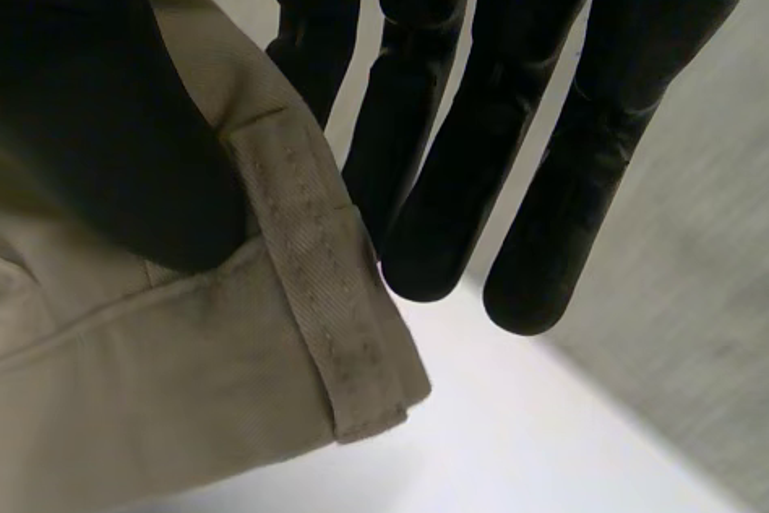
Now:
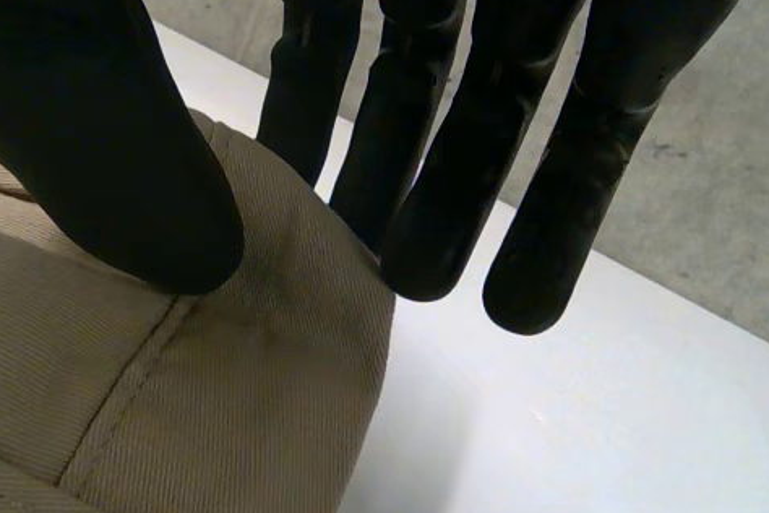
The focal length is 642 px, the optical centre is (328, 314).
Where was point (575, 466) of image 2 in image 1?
out of view
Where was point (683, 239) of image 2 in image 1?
[735, 436]
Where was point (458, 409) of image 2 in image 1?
out of view
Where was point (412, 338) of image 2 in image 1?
out of view
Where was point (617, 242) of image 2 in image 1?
[667, 422]
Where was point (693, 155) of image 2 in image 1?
[760, 360]
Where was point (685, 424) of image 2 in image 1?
out of view
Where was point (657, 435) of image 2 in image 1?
out of view
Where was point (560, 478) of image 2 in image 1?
out of view
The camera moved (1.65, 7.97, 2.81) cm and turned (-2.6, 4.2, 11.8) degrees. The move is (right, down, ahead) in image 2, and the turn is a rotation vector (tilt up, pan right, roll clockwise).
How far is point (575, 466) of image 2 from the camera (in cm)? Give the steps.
Match in image 1: out of view, so can't triangulate
Depth by eye ≈ 27.7 cm
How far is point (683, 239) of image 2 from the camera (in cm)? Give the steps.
Match in image 1: (735, 436)
Lens distortion: small
Corrected for the turn = (735, 436) rotated by (2.6, -4.2, -11.8) degrees = (683, 325)
Parallax in y = 325 − 239 = 86 px
Pixels from centre = 325 − 314 = 11 px
Depth = (focal length × move down − pixels from centre × move ahead) / parallax = (642 × 7.97 − 11 × 2.81) / 86 = (5116.74 − 30.91) / 86 = 5085.83 / 86 = 59.1 cm
